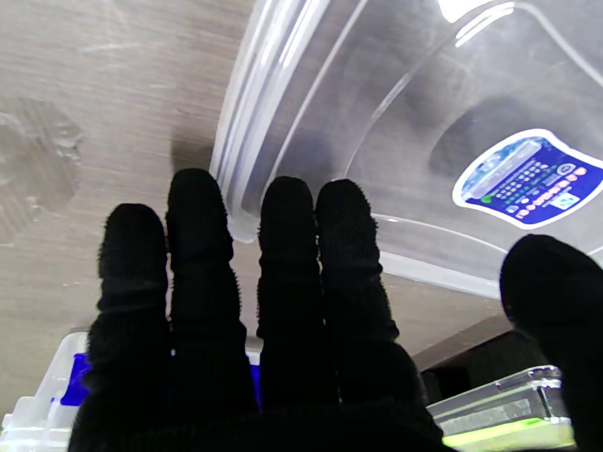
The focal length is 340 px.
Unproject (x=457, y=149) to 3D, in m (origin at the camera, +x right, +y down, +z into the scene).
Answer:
(0.055, -0.027, 0.126)

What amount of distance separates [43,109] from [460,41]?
12.3 cm

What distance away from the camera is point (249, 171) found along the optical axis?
0.406ft

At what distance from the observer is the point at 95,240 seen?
14.6cm

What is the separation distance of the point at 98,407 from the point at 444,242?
0.152m

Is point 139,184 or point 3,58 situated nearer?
point 3,58

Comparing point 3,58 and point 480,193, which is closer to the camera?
point 3,58

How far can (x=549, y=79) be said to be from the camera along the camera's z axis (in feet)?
0.356

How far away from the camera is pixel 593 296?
76 mm

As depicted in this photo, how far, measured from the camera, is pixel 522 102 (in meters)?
0.114

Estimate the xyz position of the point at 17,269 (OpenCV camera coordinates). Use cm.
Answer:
(-14.0, 2.1, 15.7)

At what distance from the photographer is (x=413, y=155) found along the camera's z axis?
0.127 metres

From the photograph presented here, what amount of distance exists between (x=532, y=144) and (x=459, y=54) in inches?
1.97

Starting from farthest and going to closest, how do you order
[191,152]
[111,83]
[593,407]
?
[191,152] → [111,83] → [593,407]

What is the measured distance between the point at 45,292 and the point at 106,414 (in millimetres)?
141

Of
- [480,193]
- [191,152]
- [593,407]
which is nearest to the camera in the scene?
[593,407]

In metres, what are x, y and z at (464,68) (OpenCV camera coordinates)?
(0.047, -0.046, 0.104)

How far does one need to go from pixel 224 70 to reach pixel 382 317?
8.6 cm

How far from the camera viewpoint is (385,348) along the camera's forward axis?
0.102m

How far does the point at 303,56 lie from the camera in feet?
0.318

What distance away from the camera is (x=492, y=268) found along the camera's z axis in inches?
7.53

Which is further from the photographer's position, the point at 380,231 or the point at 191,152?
the point at 380,231

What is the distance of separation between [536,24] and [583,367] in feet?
0.283
